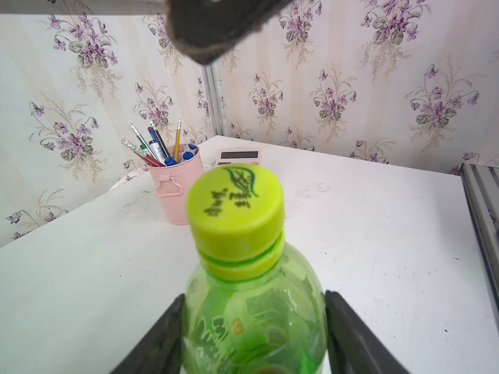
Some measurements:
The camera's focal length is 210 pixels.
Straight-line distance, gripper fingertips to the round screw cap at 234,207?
5.5 cm
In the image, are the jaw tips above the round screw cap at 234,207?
no
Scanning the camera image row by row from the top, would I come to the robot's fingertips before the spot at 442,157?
no
